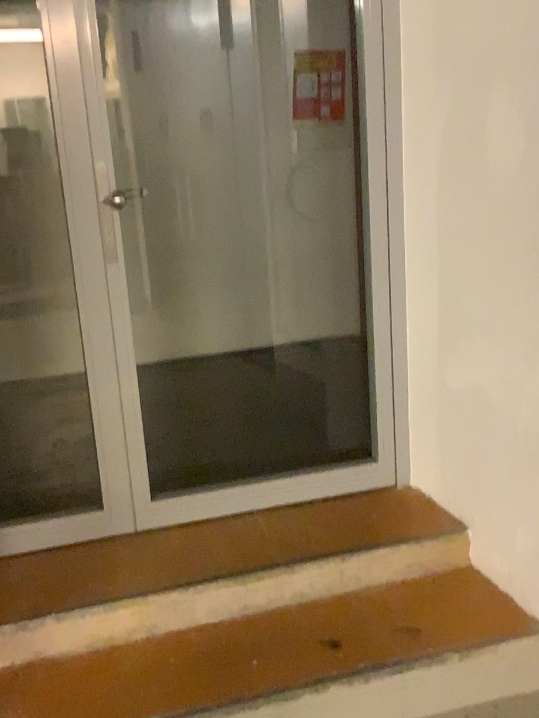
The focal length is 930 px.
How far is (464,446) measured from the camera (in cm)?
282

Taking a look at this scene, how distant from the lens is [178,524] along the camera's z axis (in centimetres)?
284

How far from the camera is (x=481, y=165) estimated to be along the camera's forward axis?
250 cm

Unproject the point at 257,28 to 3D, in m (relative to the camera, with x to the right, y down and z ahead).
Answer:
(-0.06, -1.72, 4.90)

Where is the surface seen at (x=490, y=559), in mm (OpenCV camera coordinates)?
(642, 587, 2758)

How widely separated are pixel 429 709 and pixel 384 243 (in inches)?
53.0

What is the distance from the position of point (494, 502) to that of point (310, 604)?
0.60m

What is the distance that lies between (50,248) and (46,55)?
7.54 ft

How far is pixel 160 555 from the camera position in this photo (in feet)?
8.79

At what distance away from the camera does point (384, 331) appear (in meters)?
2.98

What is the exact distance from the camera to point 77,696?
90.6 inches

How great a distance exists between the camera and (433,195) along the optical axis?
2.79 meters

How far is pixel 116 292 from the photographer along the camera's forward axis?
2.76 m

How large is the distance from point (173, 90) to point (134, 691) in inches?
133

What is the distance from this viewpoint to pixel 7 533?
2.83m

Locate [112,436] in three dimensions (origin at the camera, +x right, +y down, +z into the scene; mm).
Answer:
(-482, 240, 2839)
